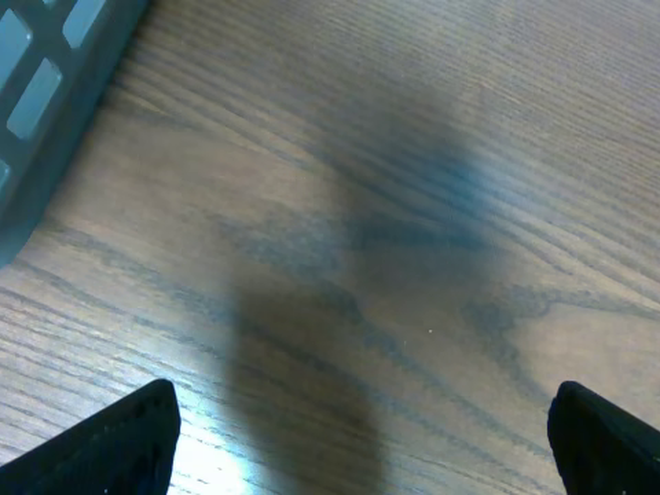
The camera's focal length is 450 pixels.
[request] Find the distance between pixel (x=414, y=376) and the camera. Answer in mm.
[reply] 188mm.
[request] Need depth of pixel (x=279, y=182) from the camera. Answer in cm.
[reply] 20.0cm.
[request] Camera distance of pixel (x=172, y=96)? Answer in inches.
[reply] 8.0in.
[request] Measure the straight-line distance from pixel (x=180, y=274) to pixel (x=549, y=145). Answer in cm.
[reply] 18.5cm.
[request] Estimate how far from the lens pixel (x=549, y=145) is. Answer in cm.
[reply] 21.7cm.
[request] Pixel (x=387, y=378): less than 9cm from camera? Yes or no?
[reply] No.
